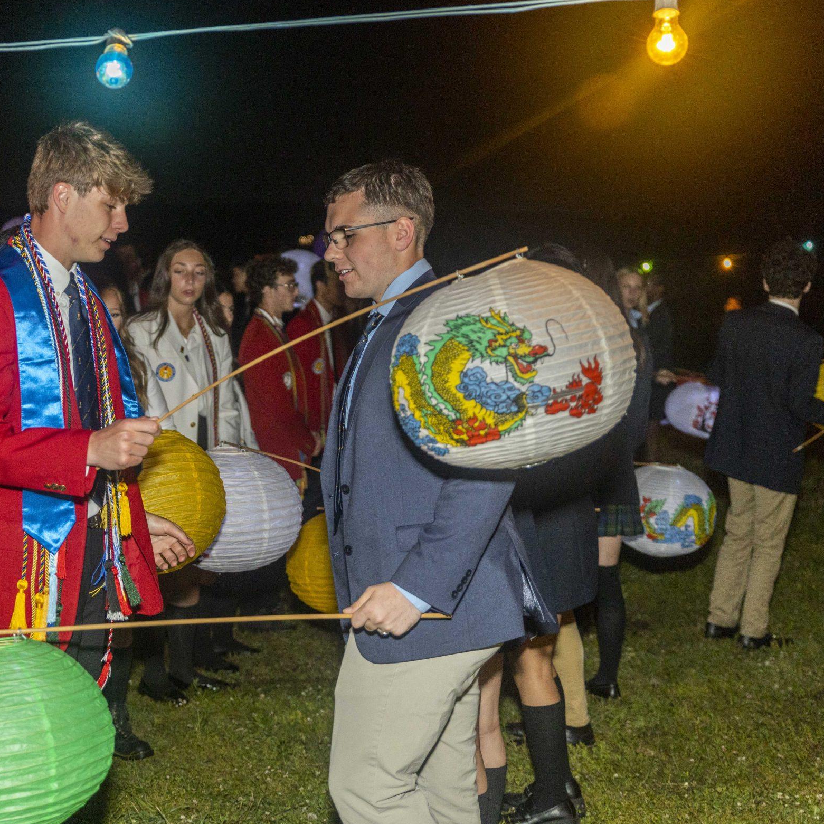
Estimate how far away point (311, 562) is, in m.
3.934
